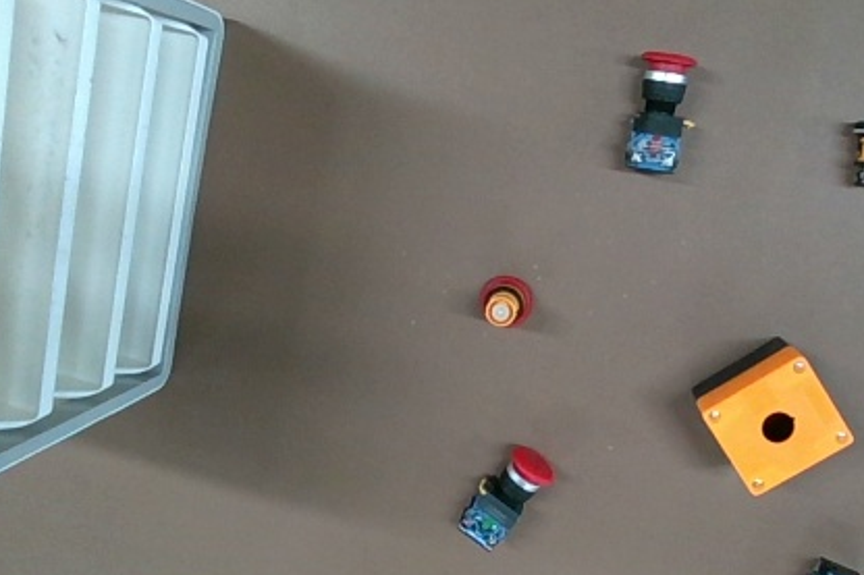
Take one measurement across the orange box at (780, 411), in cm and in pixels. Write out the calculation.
Physical span ≈ 7.7 cm
Edge pixels: (721, 447), (823, 386)
Span in the image = √((823 − 721)² + (447 − 386)²) = 119 px
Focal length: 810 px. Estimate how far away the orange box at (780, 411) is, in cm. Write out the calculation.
Depth = focal length × physical span / span in the image = 810 × 7.7 / 119 = 52.4 cm
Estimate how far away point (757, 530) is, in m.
0.618
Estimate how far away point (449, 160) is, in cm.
57.8
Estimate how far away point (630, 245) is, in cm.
58.1
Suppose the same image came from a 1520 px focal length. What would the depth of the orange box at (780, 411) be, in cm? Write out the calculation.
Depth = focal length × physical span / span in the image = 1520 × 7.7 / 119 = 98.4 cm
